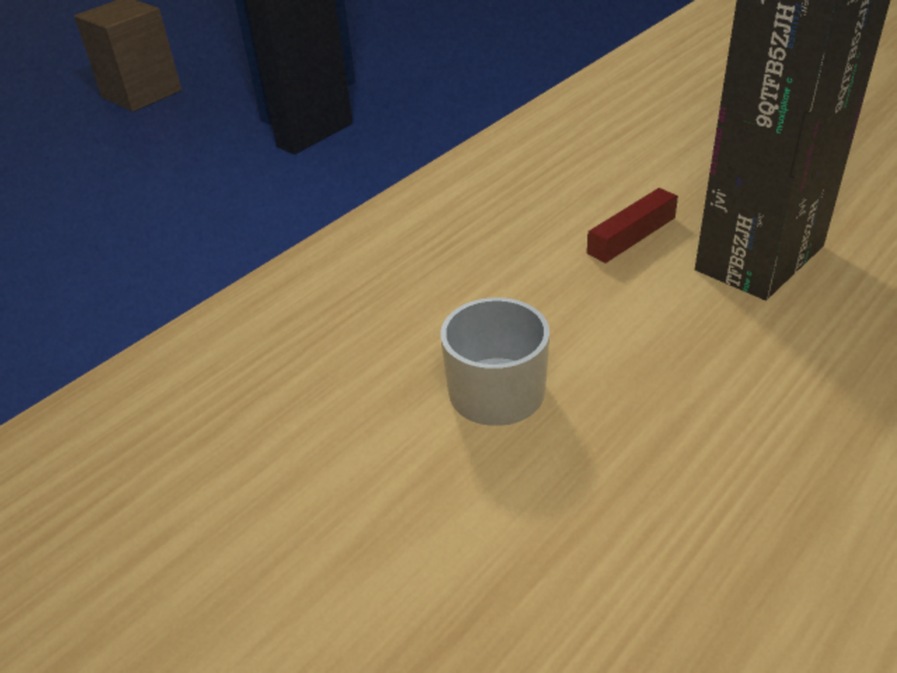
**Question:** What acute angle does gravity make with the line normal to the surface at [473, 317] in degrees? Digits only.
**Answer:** 89

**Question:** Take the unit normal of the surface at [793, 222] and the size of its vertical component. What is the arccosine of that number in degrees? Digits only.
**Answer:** 90

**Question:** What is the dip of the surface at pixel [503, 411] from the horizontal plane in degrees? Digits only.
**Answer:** 87

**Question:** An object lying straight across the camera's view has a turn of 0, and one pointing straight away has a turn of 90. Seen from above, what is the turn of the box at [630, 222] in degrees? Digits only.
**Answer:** 42

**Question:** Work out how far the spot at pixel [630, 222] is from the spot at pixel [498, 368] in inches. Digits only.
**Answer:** 8

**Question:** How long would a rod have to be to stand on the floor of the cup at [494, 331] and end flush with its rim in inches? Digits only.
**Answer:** 2

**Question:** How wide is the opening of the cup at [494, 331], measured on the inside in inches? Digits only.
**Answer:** 2

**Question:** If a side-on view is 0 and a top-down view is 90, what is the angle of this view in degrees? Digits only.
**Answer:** 41

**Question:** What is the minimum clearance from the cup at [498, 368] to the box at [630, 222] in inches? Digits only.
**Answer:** 5

